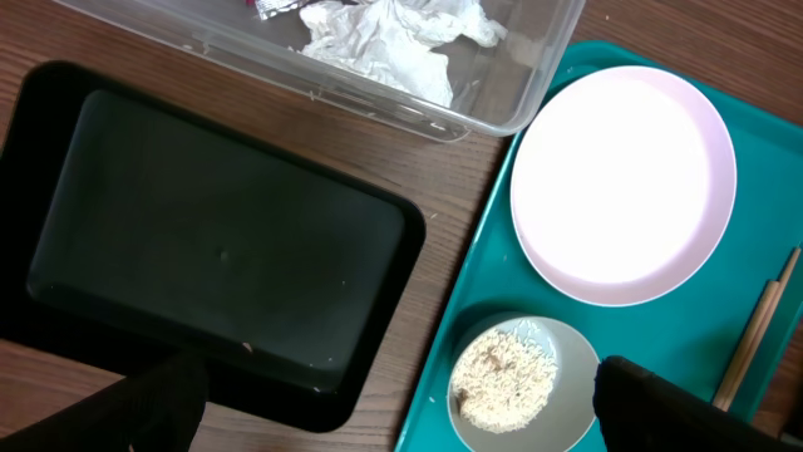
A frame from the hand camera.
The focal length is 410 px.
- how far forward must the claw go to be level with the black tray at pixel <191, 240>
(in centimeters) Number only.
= 20.1
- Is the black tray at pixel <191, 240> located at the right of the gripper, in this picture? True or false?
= False.
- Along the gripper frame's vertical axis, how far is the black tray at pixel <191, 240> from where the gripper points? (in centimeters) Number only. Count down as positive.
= 7.3
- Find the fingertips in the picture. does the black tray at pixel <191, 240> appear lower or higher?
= Higher.
